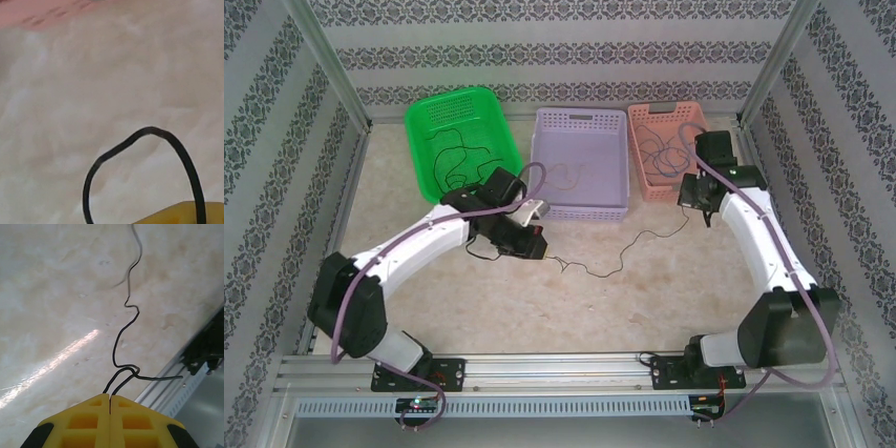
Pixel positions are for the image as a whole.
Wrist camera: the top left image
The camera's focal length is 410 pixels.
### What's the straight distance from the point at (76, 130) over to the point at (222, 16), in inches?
approx 4.7 inches

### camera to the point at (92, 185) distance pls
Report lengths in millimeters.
The depth is 277 millimeters.

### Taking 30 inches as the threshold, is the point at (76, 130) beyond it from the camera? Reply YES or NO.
NO.

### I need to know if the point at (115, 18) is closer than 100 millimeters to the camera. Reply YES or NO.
NO.

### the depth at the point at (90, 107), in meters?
The camera is 0.275 meters from the point at (90, 107).

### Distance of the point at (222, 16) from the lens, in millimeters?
The camera is 259 millimeters from the point at (222, 16).

